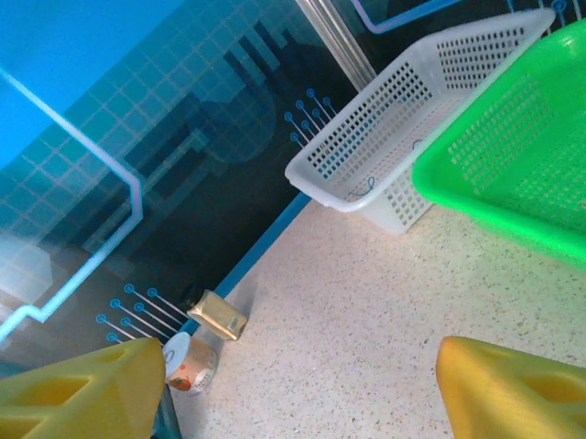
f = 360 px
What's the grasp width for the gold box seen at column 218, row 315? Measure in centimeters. 4.9
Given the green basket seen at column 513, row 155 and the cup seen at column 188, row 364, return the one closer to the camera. green basket
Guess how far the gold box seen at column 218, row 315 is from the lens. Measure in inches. 21.2
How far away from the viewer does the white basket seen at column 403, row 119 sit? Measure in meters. 0.649
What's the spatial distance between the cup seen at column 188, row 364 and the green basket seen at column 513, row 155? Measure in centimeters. 50.3
